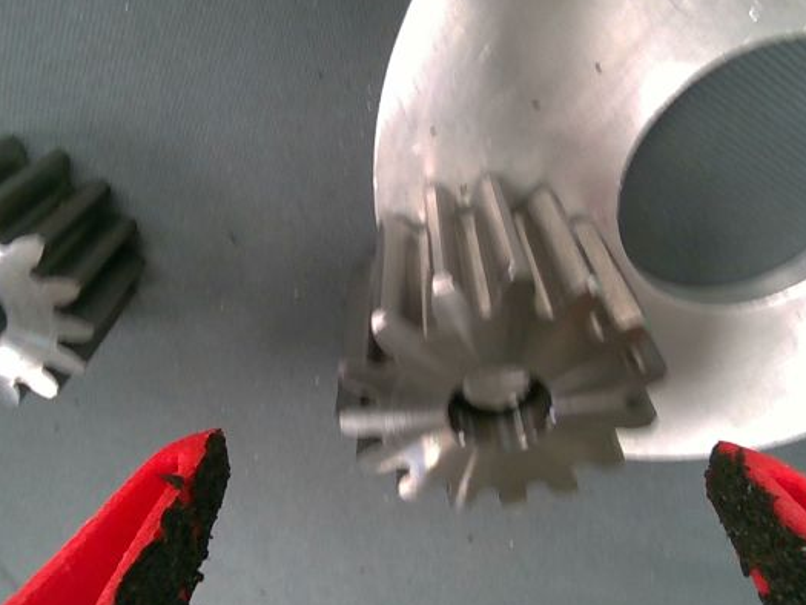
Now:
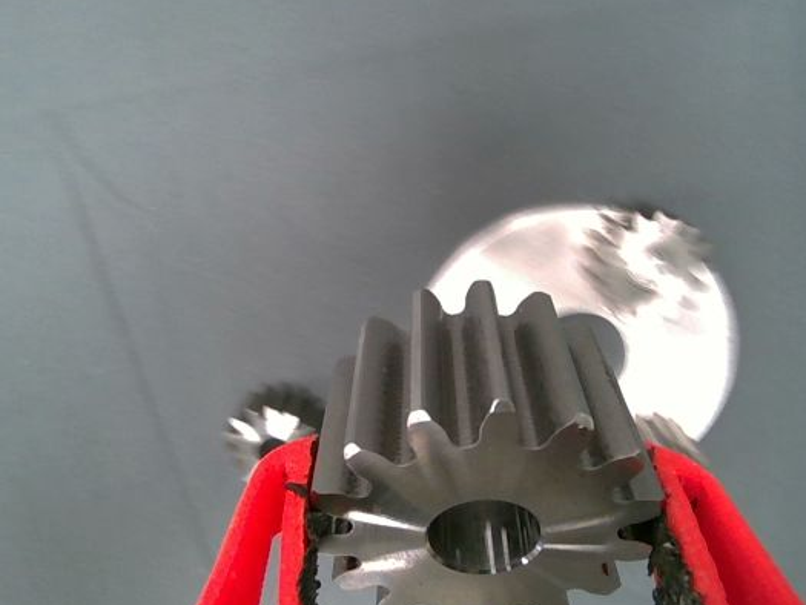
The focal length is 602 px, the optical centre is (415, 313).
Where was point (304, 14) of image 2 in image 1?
out of view
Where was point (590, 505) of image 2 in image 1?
on the gripper
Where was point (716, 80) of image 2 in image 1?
out of view
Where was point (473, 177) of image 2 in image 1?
out of view
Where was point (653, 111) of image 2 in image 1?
out of view
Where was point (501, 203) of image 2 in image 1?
out of view
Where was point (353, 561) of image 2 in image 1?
on the gripper
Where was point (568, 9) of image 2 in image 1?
out of view
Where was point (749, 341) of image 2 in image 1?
out of view
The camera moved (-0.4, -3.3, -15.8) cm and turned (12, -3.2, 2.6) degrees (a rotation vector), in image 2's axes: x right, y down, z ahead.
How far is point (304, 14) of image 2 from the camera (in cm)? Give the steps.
Same point in image 1: out of view, so can't triangulate
Estimated depth ≈ 21.5 cm
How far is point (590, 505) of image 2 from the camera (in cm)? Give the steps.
Same point in image 1: it moves with the camera, so can't triangulate
Estimated depth ≈ 8.0 cm
